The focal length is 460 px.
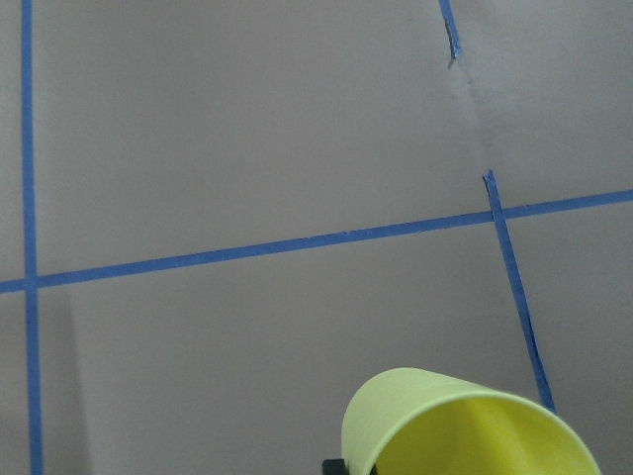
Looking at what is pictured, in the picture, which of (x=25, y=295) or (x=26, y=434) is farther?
(x=25, y=295)

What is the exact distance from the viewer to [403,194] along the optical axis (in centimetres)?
40.3

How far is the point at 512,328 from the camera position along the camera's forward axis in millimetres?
379

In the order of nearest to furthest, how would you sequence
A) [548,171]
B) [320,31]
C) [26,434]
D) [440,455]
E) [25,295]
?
1. [440,455]
2. [26,434]
3. [25,295]
4. [548,171]
5. [320,31]

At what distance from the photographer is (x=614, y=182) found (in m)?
0.410

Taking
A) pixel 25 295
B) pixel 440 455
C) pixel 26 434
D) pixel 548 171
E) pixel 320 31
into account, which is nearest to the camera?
pixel 440 455

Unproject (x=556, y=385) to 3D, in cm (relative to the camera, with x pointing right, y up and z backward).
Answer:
(19.2, -11.7, -36.9)

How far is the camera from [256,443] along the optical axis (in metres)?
0.355

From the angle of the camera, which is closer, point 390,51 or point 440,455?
point 440,455

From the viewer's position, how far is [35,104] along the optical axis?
0.417 meters

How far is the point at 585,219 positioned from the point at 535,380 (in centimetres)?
14.7

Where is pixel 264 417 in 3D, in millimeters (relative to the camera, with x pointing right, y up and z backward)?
(-41, -138, -360)

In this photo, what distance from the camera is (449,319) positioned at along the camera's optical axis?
379mm

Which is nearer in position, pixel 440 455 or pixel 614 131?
pixel 440 455

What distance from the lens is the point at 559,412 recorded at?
14.34 inches

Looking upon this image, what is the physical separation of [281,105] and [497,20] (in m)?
0.228

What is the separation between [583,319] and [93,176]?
0.434 m

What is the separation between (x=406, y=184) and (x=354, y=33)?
0.158m

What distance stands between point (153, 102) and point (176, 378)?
244mm

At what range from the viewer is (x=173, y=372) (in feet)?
1.201

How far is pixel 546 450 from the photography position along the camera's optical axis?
0.186m

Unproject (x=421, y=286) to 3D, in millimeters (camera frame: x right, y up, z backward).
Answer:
(88, -39, -385)

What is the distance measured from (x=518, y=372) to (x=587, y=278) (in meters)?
0.102
